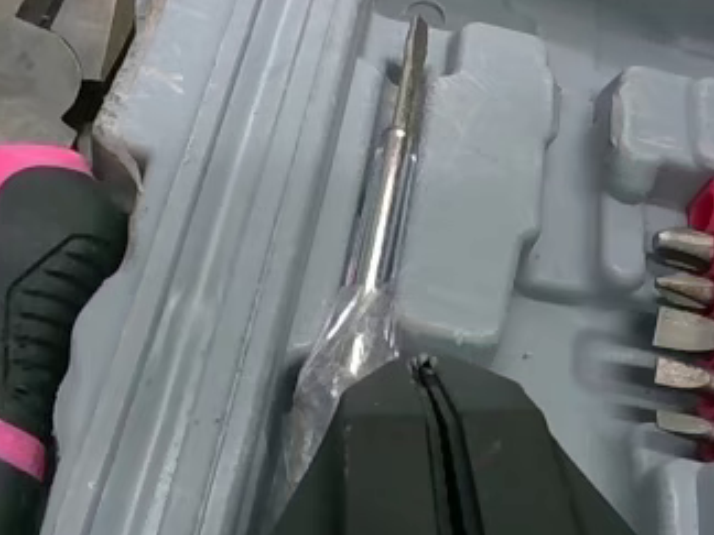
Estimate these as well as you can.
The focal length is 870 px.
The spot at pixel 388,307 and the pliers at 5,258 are 4.8 centimetres apart.
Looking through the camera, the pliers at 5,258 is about 10.6 centimetres away.
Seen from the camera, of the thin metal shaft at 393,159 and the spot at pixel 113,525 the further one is the thin metal shaft at 393,159.
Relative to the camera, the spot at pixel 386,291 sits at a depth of 11.4 centimetres.
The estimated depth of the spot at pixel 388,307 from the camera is 11.3 centimetres.
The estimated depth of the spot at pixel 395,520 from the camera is 6.6 centimetres.
